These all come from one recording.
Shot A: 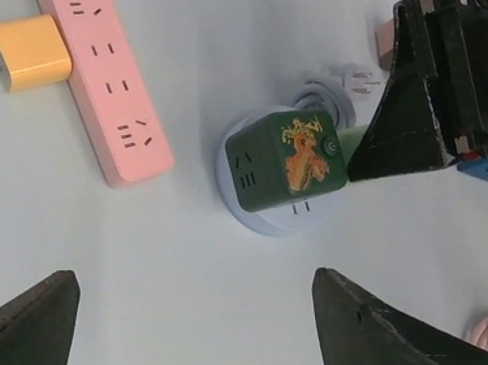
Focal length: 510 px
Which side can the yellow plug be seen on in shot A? Left
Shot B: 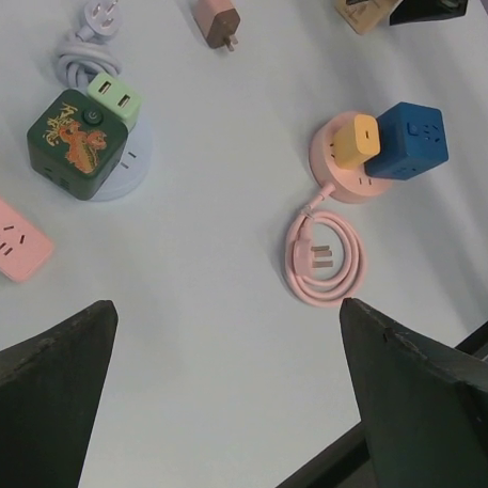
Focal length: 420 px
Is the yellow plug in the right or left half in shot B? Right
